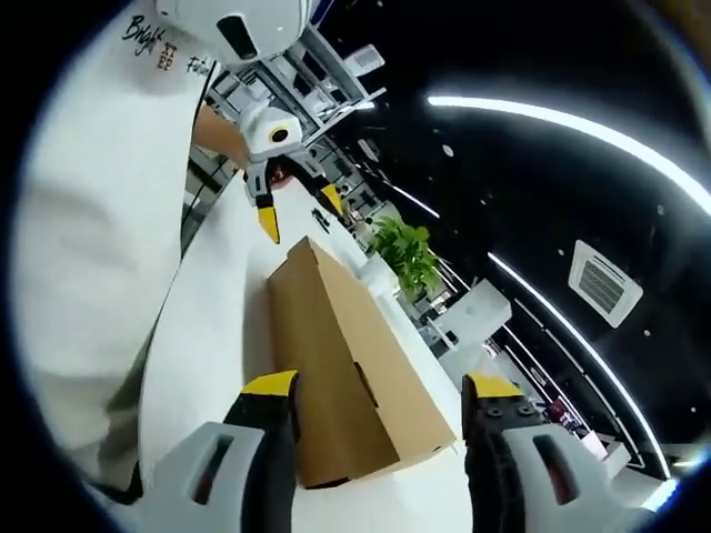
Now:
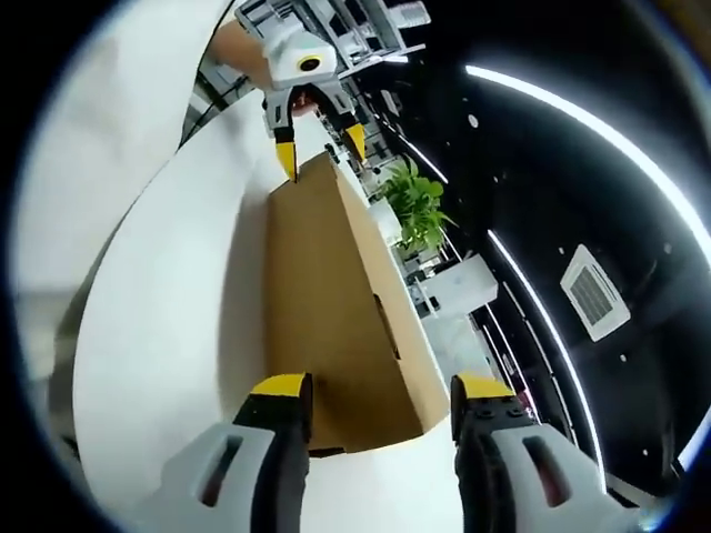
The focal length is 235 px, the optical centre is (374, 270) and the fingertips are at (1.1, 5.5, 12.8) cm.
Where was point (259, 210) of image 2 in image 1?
[260, 297]
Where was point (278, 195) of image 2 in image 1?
[274, 280]
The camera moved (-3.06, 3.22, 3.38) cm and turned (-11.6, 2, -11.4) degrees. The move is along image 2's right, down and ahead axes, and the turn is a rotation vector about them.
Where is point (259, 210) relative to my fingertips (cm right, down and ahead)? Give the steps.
In image 1: (260, 297)
Lens distortion: too large to triangulate
Depth: about 23.1 cm
Right of the camera: about -12.7 cm
Down from the camera: about -6.7 cm
From the fingertips = (right, down, depth) - fingertips = (-12.7, -6.7, 23.1) - (1.1, 5.5, 12.8) = (-13.8, -12.2, 10.3) cm
If I closed now, would that point be between the fingertips? no
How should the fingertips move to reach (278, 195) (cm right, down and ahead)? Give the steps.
In image 1: (274, 280)
Lens distortion: too large to triangulate
Depth: about 25.4 cm
Right of the camera: about -11.5 cm
Down from the camera: about -8.9 cm
From the fingertips = (right, down, depth) - fingertips = (-11.5, -8.9, 25.4) - (1.1, 5.5, 12.8) = (-12.6, -14.4, 12.6) cm
If I closed now, would that point be between the fingertips? no
